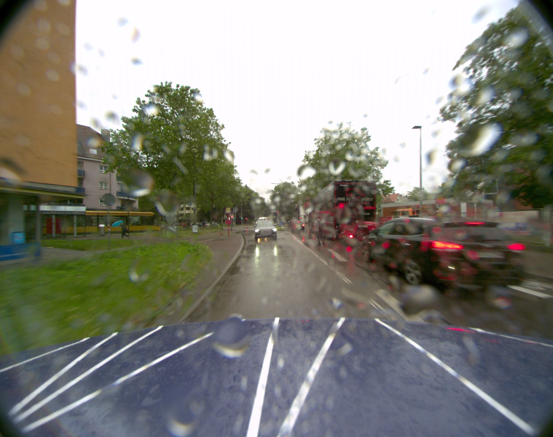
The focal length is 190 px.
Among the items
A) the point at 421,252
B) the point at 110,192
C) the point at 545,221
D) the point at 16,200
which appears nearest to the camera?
the point at 421,252

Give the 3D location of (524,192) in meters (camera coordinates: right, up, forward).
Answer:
(13.59, 1.55, 10.71)

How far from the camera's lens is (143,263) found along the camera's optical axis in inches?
263

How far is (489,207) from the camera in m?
38.6

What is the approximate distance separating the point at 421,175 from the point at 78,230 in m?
31.8

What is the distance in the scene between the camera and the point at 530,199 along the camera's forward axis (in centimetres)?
1027

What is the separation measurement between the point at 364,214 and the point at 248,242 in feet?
28.6

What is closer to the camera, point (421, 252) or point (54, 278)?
point (421, 252)

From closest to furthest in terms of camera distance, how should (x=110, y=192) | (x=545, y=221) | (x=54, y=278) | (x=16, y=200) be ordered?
(x=54, y=278) → (x=16, y=200) → (x=545, y=221) → (x=110, y=192)

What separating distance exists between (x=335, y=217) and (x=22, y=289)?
12.0m

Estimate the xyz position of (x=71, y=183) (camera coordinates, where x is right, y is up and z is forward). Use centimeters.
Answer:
(-927, 168, 874)

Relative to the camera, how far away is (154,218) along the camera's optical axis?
90.2ft

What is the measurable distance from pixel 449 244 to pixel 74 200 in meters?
13.3

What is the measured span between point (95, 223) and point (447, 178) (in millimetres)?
34054

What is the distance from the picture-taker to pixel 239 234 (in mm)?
25526

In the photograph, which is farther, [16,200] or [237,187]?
[237,187]

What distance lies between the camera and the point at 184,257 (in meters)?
7.48

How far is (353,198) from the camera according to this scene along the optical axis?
11825 mm

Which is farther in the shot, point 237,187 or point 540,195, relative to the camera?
point 237,187

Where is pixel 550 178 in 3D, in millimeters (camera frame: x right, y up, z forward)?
(13836, 2133, 9837)

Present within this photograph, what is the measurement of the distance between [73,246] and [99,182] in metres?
28.1

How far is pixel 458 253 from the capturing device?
370cm

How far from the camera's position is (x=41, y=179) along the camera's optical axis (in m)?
7.92
